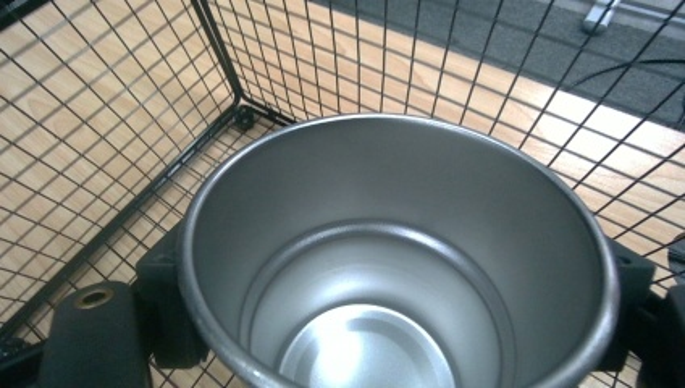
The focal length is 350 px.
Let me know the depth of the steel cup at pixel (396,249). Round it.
10 cm.
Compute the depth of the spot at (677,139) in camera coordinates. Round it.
21 cm.
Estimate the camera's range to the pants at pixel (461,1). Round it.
I'd need a view that shows the pants, and this one doesn't.
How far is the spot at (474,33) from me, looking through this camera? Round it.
107 cm.
